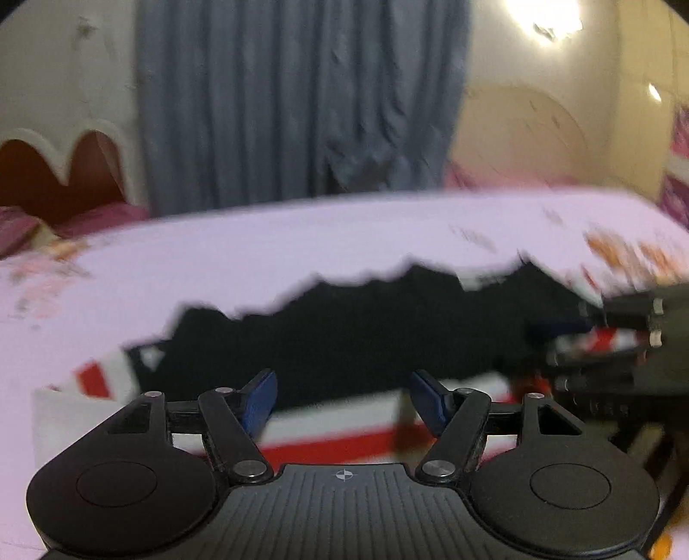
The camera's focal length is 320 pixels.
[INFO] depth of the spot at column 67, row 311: 0.21 m
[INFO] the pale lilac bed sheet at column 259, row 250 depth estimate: 0.30 m
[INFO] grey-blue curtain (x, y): column 302, row 99
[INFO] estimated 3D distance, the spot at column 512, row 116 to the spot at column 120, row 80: 2.04 m
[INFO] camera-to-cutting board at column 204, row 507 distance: not in this picture
